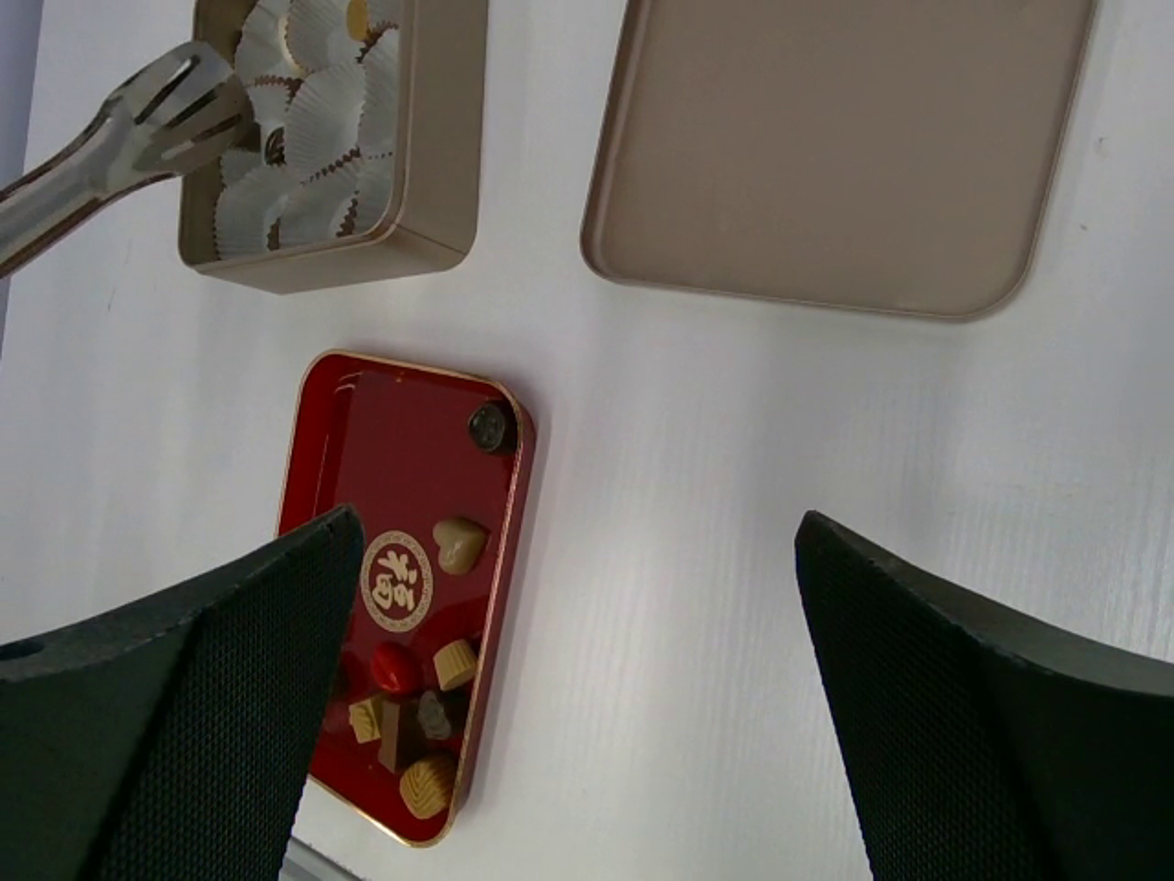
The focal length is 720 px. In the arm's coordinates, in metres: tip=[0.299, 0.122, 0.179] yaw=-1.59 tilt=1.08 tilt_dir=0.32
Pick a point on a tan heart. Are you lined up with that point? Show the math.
Tan heart: at (459, 536)
Going straight down, the gripper lands at: (797, 524)
Error right in the image: about -0.166 m
Error up in the image: about -0.008 m
Image right, in the arm's axes = (cos(yaw), sin(yaw)) = (cos(-1.59), sin(-1.59)) = (-0.019, -1.000)
Image up, in the arm's axes = (-sin(yaw), cos(yaw)) = (1.000, -0.019)
Move = error right * image right + error up * image up = -0.166 * (-0.019, -1.000) + (-0.008) * (1.000, -0.019) = (-0.005, 0.166) m
New position = tip + move = (0.299, 0.122) + (-0.005, 0.166) = (0.294, 0.288) m
Distance to move = sqrt((-0.005)^2 + 0.166^2) = 0.166 m
Lined up (within 0.02 m)? 0.166 >= 0.02, so no
